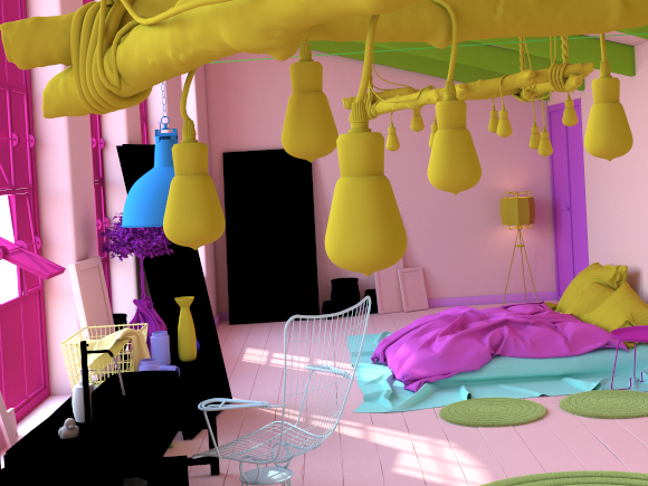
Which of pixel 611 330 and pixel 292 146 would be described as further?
pixel 611 330

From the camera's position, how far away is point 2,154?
527 centimetres

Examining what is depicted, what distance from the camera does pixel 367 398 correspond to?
821cm

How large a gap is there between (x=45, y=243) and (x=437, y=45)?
4.42 m

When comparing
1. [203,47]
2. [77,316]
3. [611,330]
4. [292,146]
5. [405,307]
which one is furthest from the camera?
[405,307]

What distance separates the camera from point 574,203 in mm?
11934

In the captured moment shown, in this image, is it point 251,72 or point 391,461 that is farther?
point 251,72

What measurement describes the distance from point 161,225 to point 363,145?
404 cm

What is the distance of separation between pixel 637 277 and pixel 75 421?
21.1 feet

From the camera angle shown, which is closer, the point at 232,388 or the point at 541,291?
the point at 232,388

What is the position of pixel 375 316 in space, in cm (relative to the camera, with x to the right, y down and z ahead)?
(67, 93, 1265)

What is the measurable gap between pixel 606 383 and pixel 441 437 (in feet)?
6.50

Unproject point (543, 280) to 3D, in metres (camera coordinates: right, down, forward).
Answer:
(2.92, 0.50, 13.11)

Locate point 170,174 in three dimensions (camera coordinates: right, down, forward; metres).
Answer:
(-0.80, -0.36, 5.23)

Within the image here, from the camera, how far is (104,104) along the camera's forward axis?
174cm

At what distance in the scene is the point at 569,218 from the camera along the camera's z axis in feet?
39.9

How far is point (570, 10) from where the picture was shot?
193cm

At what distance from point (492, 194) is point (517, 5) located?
11.3m

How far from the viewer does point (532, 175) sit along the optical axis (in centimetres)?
1301

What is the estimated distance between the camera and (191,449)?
7169 millimetres

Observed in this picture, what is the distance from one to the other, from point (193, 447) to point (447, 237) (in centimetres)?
656

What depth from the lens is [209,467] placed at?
671 centimetres

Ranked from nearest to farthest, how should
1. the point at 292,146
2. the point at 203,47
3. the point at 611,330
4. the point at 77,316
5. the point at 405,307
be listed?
the point at 203,47 → the point at 292,146 → the point at 77,316 → the point at 611,330 → the point at 405,307
